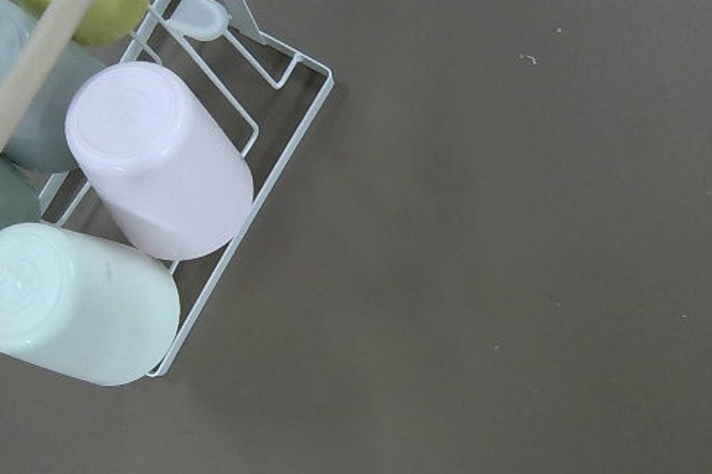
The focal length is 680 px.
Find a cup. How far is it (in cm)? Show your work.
Location: (78, 305)
Edges: (50, 368), (91, 236)
Apparent size = sqrt((91 - 50)^2 + (368 - 236)^2) = 138 px
Physical size ≈ 6.0 cm
Depth = focal length * physical size / apparent size = 680 * 6.0 / 138 = 29.6 cm
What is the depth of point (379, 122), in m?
0.44
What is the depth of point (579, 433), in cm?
40.8
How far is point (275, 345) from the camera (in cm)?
43.2
